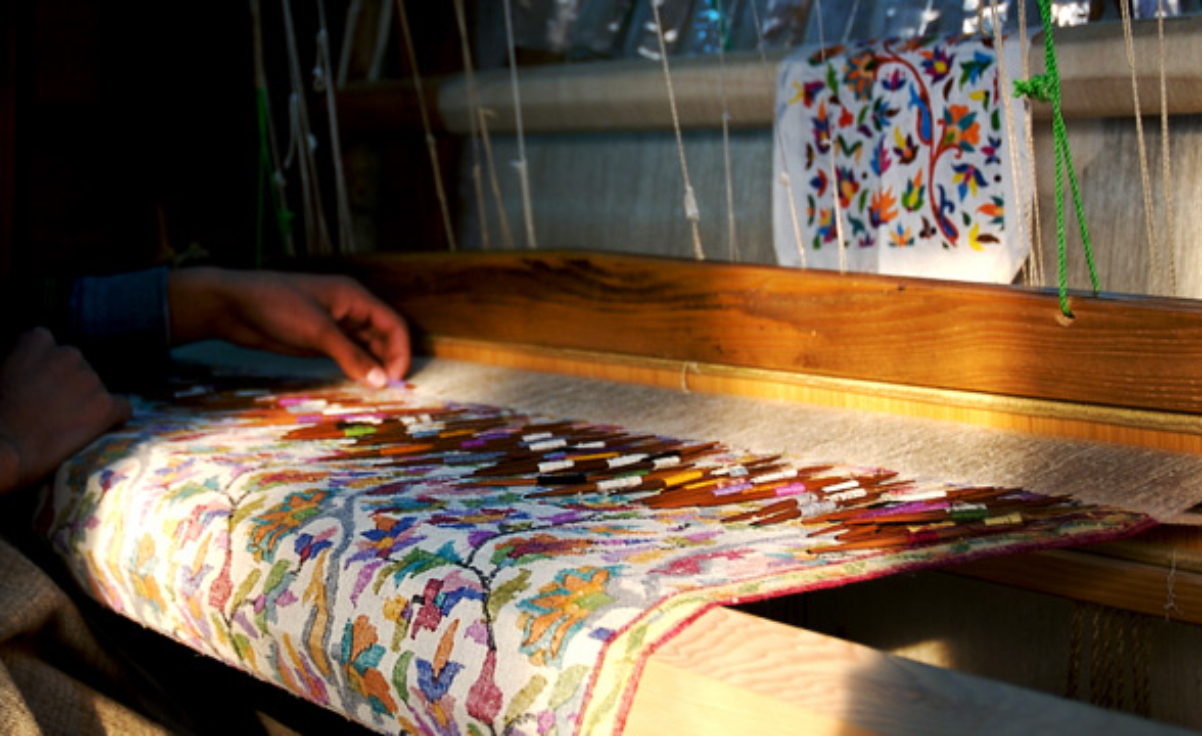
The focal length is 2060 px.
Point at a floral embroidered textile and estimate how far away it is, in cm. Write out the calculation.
Location: (898, 160)
Edges: (779, 74), (1027, 250)
Apparent size = √((1027 - 779)² + (250 - 74)²) = 304 px
Actual size ≈ 29.0 cm
Depth = focal length · actual size / apparent size = 2060 · 29.0 / 304 = 196.5 cm
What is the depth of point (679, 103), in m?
2.118
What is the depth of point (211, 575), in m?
1.564
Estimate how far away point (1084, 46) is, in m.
1.811
